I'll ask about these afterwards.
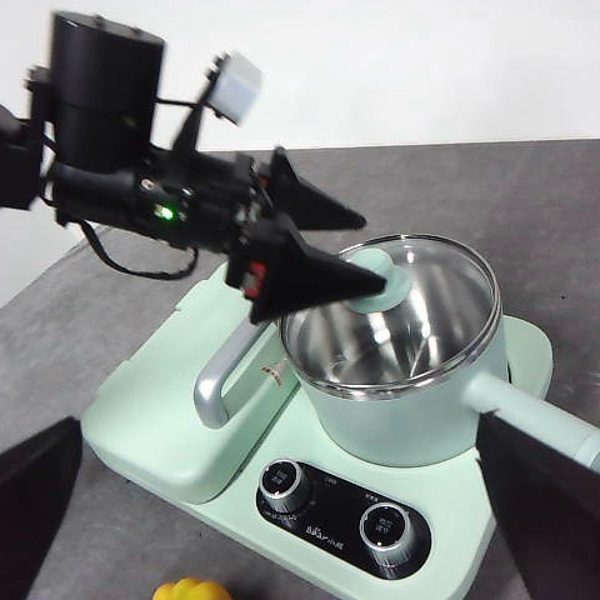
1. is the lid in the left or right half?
right
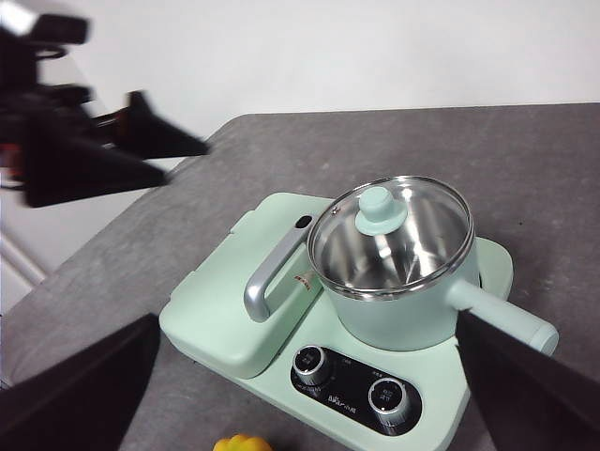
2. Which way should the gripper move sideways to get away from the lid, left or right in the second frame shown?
left
